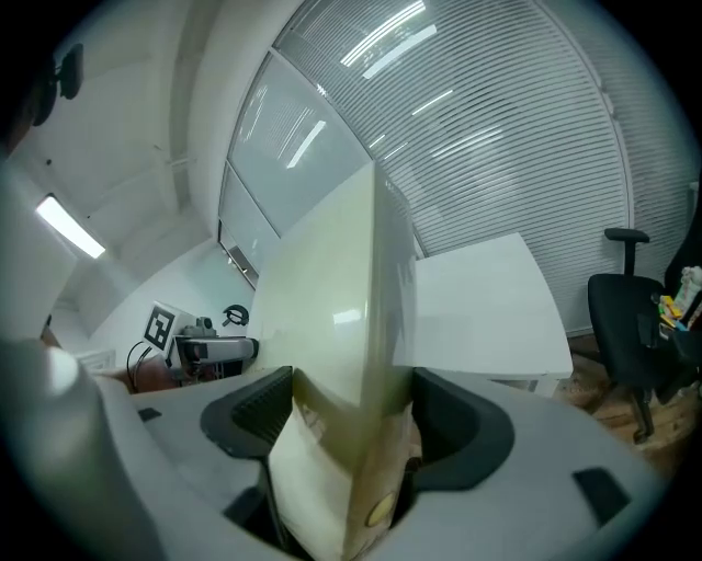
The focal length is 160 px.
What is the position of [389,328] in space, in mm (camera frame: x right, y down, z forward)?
(21, 26, 90)

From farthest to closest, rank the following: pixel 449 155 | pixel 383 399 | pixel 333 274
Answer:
pixel 449 155
pixel 333 274
pixel 383 399

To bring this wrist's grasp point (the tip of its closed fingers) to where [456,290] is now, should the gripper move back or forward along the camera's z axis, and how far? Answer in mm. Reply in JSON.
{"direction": "forward", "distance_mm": 352}

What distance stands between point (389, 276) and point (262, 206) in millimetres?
1579

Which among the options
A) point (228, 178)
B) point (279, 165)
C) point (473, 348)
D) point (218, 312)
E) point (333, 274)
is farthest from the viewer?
point (218, 312)

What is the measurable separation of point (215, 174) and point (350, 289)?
2306mm

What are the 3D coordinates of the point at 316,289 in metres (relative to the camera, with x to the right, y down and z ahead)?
(-0.025, 0.006, 0.115)

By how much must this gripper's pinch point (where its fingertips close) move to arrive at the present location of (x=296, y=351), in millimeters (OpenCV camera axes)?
(-34, -1, 7)

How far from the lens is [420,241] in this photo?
2.677 feet

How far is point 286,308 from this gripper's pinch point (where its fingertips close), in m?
0.06

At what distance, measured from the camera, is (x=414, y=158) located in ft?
1.97

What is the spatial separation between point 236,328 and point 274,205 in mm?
2287

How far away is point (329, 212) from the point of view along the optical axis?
0.428 feet

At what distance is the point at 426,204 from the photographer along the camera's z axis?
2.281ft

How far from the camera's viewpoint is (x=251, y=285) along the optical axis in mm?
2773

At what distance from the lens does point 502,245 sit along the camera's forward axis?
18.75 inches

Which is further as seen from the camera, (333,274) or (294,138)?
(294,138)

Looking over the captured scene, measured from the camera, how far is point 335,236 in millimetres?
117

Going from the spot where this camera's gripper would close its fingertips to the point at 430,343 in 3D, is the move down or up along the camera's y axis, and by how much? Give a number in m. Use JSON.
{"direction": "down", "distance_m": 0.099}

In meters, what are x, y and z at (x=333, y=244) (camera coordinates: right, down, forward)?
(-0.013, -0.026, 0.116)

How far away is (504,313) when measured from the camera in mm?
295

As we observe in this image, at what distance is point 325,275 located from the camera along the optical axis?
0.373 ft

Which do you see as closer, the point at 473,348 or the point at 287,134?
the point at 473,348

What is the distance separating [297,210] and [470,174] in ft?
3.48

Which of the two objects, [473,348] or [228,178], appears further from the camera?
[228,178]

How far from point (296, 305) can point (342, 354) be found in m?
0.06

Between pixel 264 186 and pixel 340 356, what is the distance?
4.872 ft
